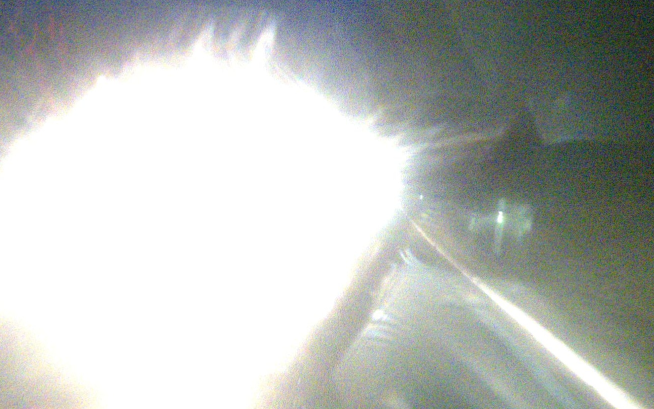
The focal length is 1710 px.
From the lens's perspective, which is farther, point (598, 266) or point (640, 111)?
point (640, 111)

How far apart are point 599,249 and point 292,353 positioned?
34.3ft

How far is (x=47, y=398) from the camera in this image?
1109cm

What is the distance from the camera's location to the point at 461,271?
2458 centimetres

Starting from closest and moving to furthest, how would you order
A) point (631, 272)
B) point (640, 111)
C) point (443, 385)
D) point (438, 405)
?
point (438, 405) → point (443, 385) → point (631, 272) → point (640, 111)

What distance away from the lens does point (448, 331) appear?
51.9ft

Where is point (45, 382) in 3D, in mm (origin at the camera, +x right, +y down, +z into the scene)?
(-1926, 1205, 11753)

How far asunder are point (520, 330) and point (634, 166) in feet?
55.1

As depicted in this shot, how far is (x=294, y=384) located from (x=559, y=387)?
5.95ft

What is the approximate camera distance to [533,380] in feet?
39.7

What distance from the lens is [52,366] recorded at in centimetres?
1264

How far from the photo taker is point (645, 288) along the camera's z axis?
17.7 meters

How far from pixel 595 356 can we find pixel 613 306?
4287mm

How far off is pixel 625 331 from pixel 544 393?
332cm

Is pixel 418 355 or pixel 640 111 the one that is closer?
pixel 418 355

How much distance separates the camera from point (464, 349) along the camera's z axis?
1433cm

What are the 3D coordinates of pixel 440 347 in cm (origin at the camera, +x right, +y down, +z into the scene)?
(95, 119, 1439)

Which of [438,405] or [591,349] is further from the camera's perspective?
[591,349]

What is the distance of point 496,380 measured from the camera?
12099 millimetres

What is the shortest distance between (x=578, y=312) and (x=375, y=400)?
17.1 ft

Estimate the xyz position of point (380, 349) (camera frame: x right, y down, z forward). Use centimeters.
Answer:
(43, 116, 1381)

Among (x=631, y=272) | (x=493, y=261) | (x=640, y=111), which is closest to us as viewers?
(x=631, y=272)

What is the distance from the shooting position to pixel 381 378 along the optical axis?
11996mm
